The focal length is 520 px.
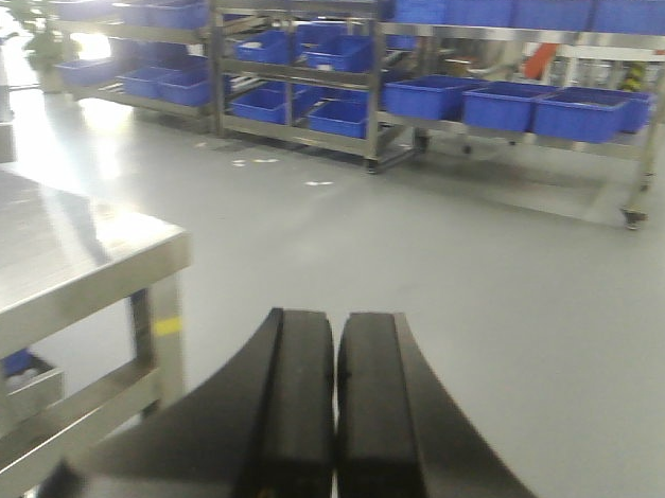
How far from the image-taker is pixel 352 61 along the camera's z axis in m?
2.966

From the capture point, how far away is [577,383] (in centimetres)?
151.5

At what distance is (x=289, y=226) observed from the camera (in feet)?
7.998

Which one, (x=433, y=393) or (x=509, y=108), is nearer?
(x=433, y=393)

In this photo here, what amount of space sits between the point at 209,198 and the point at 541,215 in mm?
1668

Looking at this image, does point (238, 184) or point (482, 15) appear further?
point (238, 184)

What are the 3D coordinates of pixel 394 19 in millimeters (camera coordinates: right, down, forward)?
(323, -1202, 2707)

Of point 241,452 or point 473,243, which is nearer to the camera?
point 241,452

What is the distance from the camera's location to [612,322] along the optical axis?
1.780 meters

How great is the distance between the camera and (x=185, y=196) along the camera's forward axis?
274.7 cm

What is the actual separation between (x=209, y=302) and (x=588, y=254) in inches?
60.97

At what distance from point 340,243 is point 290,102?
4.500 ft

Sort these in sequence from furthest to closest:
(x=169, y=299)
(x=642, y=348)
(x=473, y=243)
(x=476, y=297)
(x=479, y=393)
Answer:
(x=473, y=243) > (x=476, y=297) > (x=642, y=348) > (x=479, y=393) > (x=169, y=299)

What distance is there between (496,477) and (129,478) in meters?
0.045

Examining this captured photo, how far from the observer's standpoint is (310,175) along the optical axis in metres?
3.057

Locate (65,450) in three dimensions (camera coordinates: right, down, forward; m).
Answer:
(-0.236, 0.178, 0.472)

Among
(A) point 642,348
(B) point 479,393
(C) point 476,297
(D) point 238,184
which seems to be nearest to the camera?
(B) point 479,393

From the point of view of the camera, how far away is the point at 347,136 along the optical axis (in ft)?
10.431

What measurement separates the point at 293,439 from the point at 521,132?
8.890ft

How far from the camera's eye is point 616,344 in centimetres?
167.0

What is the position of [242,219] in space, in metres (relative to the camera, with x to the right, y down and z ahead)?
(-0.430, -0.139, 2.493)

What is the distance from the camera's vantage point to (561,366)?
157.7 centimetres

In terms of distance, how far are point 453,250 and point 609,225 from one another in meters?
0.827
